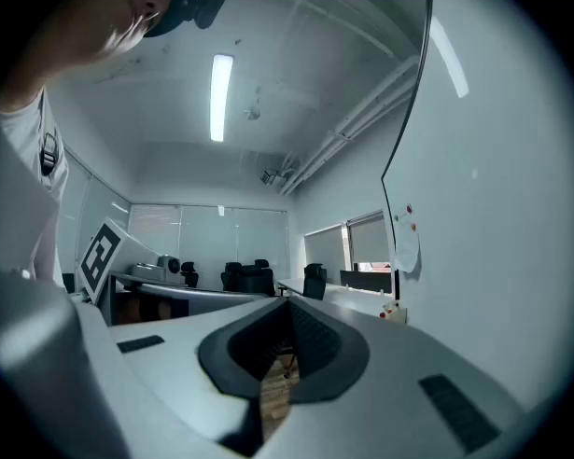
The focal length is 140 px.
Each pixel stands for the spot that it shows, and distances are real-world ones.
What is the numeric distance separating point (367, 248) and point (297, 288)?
1203 millimetres

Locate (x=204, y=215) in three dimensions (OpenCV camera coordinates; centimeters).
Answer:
(-167.7, -29.7, 263.9)

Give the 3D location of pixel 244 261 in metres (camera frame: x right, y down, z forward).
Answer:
(-0.874, 0.656, 2.764)

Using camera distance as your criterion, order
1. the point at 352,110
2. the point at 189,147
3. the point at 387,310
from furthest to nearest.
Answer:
the point at 189,147, the point at 352,110, the point at 387,310

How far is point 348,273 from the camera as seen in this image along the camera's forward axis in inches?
71.73

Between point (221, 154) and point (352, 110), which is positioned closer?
point (352, 110)

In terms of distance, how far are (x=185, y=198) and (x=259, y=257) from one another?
6.583ft

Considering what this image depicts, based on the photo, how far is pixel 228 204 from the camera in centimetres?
285.8

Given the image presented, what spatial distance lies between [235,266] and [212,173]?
2.098 metres

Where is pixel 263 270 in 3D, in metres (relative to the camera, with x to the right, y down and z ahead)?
(-0.479, 0.834, 2.806)

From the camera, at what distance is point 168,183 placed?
7.893 feet

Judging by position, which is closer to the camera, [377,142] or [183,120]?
[377,142]

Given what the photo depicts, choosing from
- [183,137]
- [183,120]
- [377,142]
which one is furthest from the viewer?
[183,137]

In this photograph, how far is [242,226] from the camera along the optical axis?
2901 mm

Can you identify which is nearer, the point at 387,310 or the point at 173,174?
the point at 387,310

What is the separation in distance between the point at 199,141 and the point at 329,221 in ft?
10.366

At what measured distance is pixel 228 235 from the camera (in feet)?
9.016

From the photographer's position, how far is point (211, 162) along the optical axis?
2.806 metres

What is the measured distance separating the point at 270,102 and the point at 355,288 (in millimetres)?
3005

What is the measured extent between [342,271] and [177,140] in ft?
13.317

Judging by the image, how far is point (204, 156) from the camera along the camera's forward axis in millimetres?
2754

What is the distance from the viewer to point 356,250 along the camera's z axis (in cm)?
201.0

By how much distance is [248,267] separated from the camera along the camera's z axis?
7.335 feet
